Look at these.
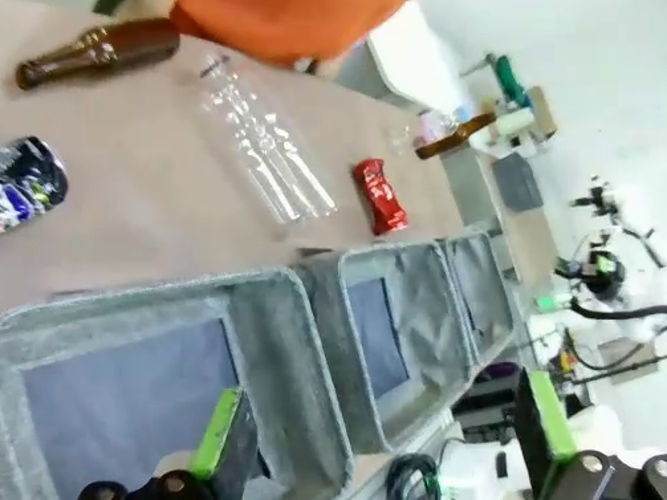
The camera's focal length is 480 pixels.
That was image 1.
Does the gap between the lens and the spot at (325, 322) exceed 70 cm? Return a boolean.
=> False
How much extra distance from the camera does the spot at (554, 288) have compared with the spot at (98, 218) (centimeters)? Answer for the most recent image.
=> 189 cm
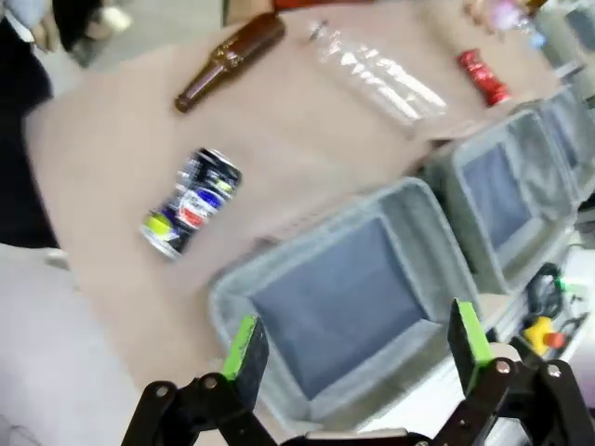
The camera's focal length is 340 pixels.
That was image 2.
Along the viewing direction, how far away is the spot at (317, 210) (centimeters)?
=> 43 cm
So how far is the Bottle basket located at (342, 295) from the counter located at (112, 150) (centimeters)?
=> 35 cm
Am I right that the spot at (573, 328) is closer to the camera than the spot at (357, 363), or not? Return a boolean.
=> False
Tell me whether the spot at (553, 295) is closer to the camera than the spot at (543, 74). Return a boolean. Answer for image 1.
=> True
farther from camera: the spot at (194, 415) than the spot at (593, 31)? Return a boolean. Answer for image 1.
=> False
